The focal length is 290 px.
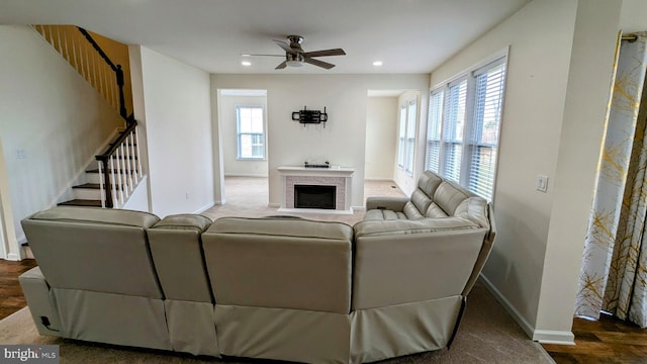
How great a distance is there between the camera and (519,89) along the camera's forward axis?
248 centimetres

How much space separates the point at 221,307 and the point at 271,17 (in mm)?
2576

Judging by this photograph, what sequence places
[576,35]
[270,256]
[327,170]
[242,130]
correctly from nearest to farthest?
[270,256], [576,35], [327,170], [242,130]

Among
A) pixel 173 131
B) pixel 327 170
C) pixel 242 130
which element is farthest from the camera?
pixel 242 130

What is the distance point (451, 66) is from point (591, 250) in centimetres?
295

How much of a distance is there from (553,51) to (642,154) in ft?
3.31

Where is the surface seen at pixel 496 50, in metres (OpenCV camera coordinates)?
(1.74, -1.32, 2.90)

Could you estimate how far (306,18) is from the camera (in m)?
2.81

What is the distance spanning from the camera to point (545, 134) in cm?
213

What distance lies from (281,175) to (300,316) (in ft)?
13.4

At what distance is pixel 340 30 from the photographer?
314 centimetres

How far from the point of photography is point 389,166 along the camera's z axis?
9141 mm

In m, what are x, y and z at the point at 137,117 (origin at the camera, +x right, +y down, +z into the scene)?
(-2.51, -0.87, 3.91)

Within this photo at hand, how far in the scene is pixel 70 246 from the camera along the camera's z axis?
1.69m

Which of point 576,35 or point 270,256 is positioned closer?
point 270,256

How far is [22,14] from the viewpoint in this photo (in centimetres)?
279

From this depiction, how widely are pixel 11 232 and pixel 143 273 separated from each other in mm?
3020

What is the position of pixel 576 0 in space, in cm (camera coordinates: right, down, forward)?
(162, -116, 185)

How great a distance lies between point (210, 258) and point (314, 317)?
680 millimetres

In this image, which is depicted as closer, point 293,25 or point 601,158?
point 601,158

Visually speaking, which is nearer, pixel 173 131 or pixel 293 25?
pixel 293 25

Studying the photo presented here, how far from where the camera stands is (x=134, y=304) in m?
1.79

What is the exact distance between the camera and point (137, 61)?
3809mm
